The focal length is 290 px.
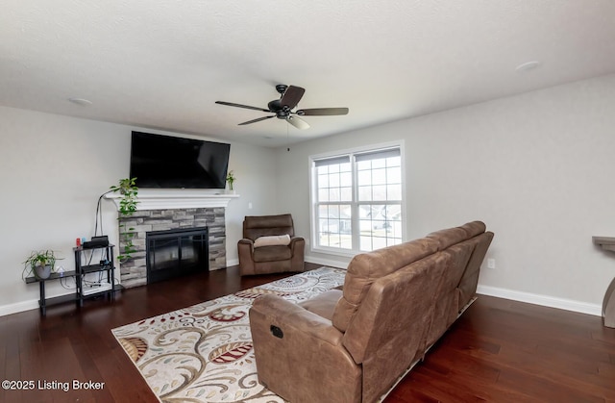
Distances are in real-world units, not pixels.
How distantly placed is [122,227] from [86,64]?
2.62m

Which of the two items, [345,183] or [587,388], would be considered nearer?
[587,388]

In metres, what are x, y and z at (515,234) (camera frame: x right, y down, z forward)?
(2.55, 0.40, 3.55)

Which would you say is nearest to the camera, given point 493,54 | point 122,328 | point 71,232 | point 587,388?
point 587,388

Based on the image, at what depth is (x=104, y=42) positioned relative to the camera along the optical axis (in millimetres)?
2178

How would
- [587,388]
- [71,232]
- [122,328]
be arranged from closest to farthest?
[587,388] < [122,328] < [71,232]

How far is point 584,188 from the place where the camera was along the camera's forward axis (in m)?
3.11

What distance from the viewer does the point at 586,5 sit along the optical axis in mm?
1862

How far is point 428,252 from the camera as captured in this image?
1893 mm

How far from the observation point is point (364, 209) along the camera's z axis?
16.9ft

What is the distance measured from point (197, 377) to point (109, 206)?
10.8 ft

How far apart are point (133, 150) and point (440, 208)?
182 inches

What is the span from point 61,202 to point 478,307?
5429 mm

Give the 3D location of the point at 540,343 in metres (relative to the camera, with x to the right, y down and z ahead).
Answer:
(2.00, 1.22, 2.49)

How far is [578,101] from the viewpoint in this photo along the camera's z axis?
10.2 feet

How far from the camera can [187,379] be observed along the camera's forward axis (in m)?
2.09

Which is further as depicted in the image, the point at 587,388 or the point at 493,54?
the point at 493,54

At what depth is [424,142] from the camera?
4293mm

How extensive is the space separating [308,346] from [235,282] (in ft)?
10.3

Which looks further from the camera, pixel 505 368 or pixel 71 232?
pixel 71 232

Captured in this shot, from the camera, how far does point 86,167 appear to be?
4102 mm

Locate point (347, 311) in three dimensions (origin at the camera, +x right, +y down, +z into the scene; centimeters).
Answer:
(21, 58, 153)

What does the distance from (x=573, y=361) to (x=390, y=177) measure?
3093 millimetres
